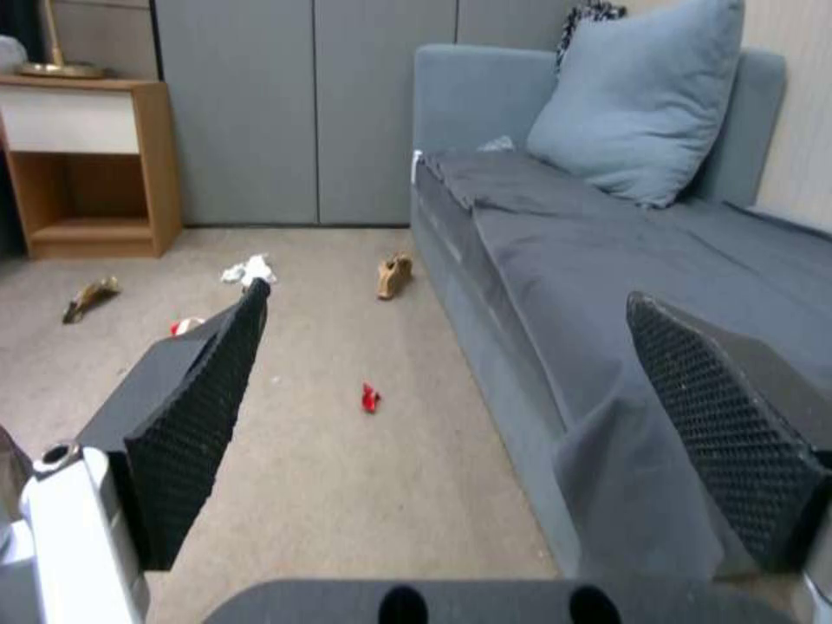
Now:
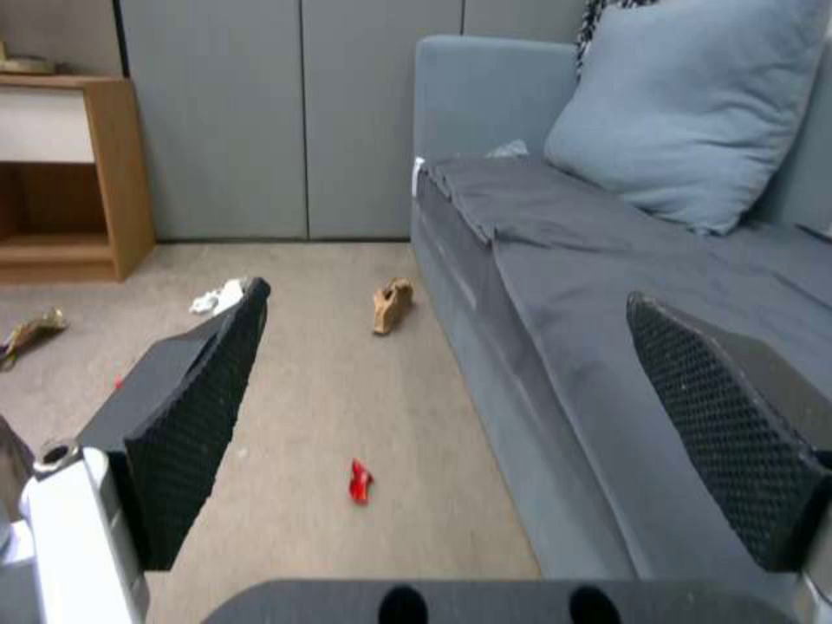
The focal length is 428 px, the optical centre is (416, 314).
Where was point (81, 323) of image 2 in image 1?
[131, 288]
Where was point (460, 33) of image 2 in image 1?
[454, 42]
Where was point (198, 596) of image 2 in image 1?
[251, 465]
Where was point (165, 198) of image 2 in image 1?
[193, 187]
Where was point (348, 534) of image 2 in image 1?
[362, 431]
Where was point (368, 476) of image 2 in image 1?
[376, 394]
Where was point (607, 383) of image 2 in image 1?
[542, 289]
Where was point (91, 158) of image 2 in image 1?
[136, 150]
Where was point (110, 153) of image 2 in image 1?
[151, 146]
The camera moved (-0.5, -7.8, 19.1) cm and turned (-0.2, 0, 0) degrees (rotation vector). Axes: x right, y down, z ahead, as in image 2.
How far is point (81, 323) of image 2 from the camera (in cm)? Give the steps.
Same point in image 1: (131, 288)
Lens distortion: small
Without the rotation = (131, 288) rotated by (0.2, 0, 0) degrees = (131, 287)
Parallax in x = 131 - 81 = 50 px
Pixels from centre = 131 - 416 = -285 px
Depth = (focal length * move right - pixels from centre * move ahead) / parallax = (428 * (-0.5) - (-285) * 19.1) / 50 = (-214 - (-5443.5)) / 50 = 5229.5 / 50 = 104.6 cm
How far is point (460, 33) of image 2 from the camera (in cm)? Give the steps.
Same point in image 1: (454, 42)
Lens distortion: small, but non-square pixels can throw off triangulation
Estimated depth: about 148.9 cm
